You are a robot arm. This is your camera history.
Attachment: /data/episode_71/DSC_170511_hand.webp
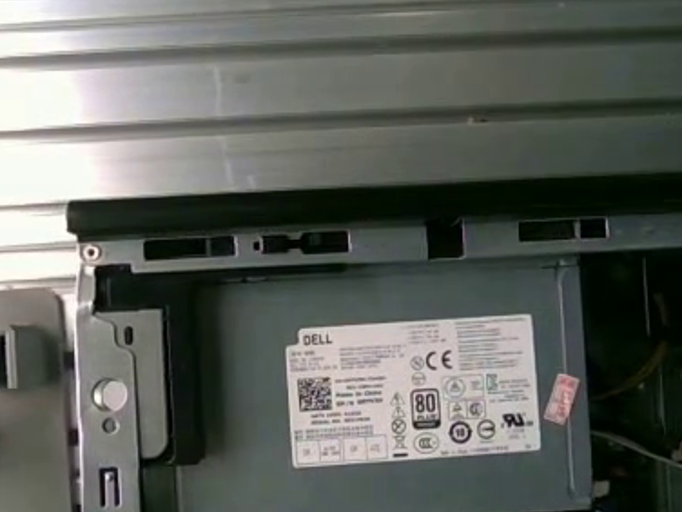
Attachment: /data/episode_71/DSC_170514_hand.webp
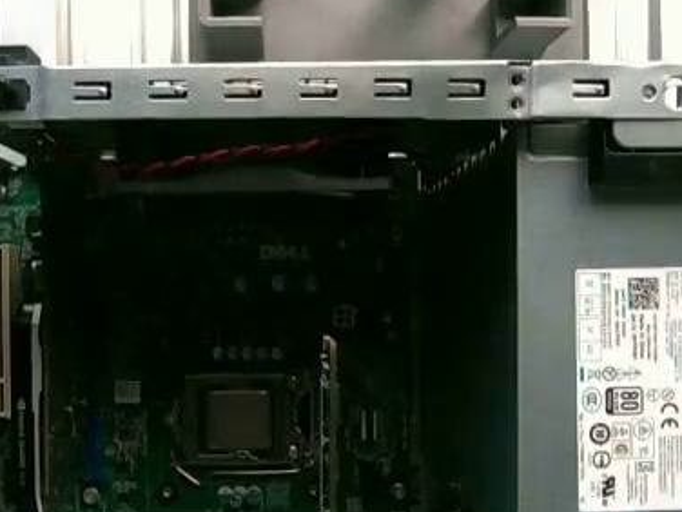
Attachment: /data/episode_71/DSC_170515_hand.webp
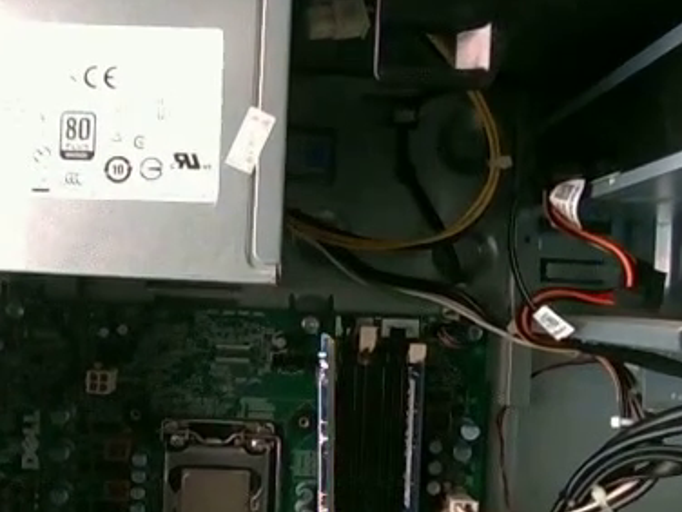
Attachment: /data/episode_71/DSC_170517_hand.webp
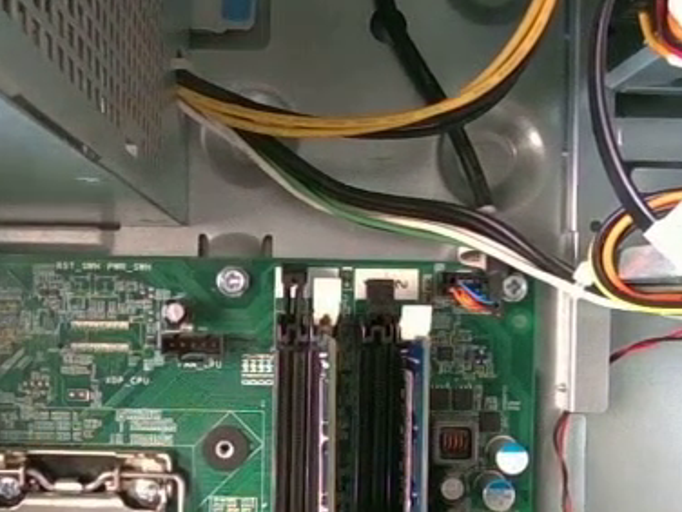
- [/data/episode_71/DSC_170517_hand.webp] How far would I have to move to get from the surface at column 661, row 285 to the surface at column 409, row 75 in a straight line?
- 0.084 m
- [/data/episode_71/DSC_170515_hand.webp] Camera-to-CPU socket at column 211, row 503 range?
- 0.304 m
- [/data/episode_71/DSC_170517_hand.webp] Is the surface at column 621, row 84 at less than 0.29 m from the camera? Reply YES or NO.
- YES
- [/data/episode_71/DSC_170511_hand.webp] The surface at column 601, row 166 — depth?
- 0.399 m
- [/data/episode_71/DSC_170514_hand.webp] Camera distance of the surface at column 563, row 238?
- 0.234 m
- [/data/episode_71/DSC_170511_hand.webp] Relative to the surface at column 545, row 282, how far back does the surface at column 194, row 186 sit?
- 0.149 m
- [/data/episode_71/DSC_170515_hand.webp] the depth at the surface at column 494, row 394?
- 0.332 m
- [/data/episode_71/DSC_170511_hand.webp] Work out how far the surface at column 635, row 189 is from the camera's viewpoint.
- 0.223 m
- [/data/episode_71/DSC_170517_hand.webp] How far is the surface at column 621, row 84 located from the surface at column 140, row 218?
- 0.128 m
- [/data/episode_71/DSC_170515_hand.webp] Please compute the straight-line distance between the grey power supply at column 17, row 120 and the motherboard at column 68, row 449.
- 0.176 m
